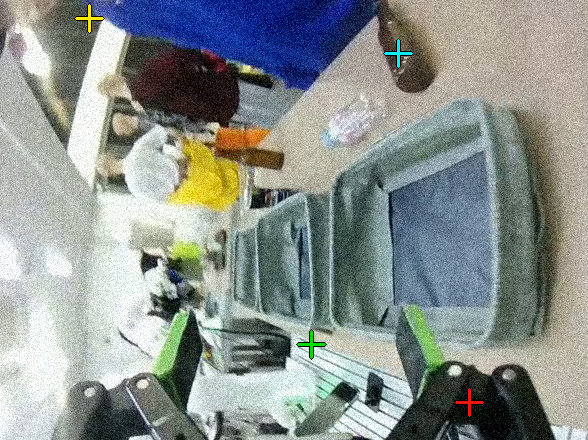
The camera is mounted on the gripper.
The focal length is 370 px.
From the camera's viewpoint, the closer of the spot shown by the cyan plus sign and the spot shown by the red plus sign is the spot shown by the red plus sign.
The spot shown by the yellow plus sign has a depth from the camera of 4480mm.
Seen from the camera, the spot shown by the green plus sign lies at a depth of 1072mm.
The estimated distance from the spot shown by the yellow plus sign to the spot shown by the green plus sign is 5813mm.
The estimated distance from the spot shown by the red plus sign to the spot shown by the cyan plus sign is 462mm.
